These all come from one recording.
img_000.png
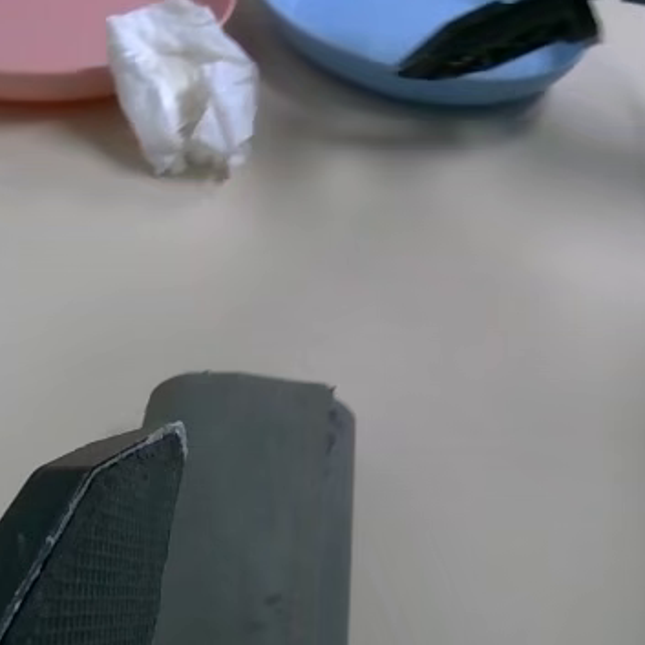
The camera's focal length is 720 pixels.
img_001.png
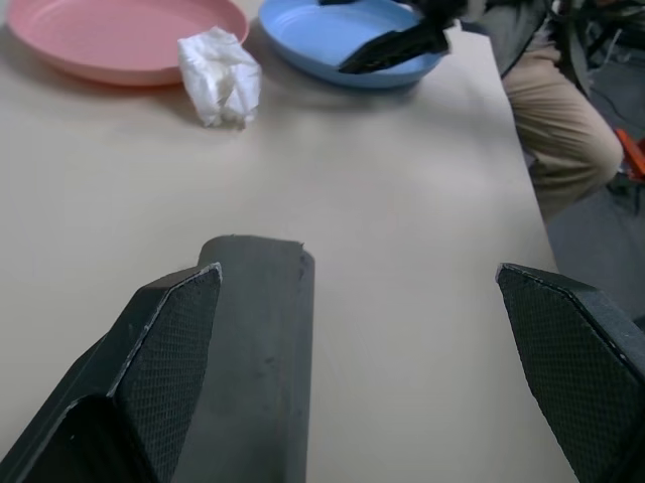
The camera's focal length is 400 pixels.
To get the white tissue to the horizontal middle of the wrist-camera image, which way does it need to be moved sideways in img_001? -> right
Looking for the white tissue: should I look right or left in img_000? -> left
